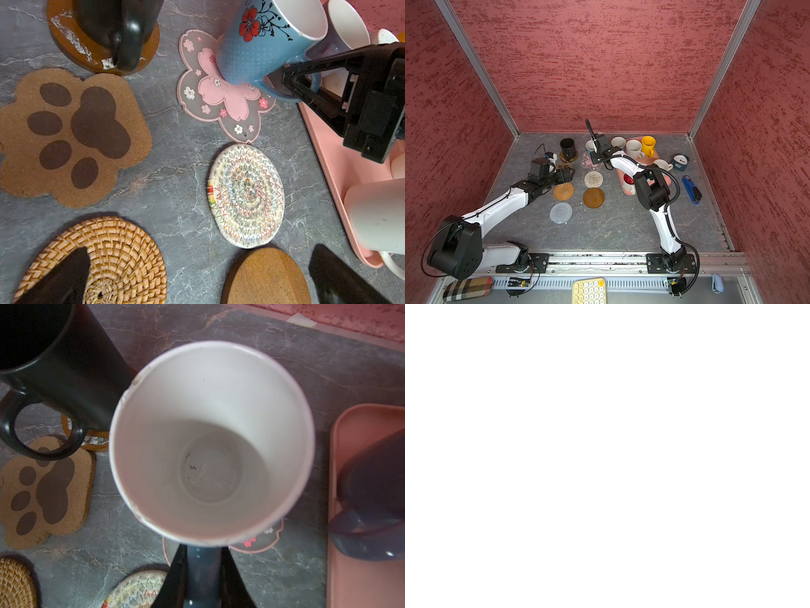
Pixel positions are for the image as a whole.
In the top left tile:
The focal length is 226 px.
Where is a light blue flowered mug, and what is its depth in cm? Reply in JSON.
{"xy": [256, 52], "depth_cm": 22.1}
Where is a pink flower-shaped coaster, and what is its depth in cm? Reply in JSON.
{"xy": [225, 105], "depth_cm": 28.4}
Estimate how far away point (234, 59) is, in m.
0.244
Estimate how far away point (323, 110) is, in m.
0.198
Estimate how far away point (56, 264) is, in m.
0.165
